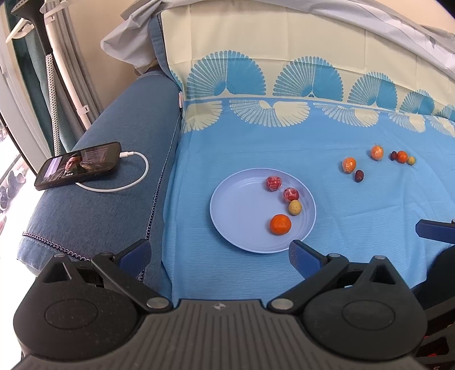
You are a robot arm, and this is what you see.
Question: How far does the camera sit from the blue sheet at (370,217) (inches)?
Answer: 14.0 inches

Question: Before I do anything, I need to know how wide the pale blue plate at (244,206) is. Answer in inches.
Answer: 7.8 inches

Question: need distance the dark fruit at (359,174) to the small yellow fruit at (294,207)
Answer in inches.
Answer: 8.1 inches

Question: Could you estimate how far the pale blue plate at (244,206) is from the camera (inches)?
Answer: 16.1 inches

Question: What depth does the camera see the small yellow fruit at (294,207) at (inches)?
Answer: 14.9 inches

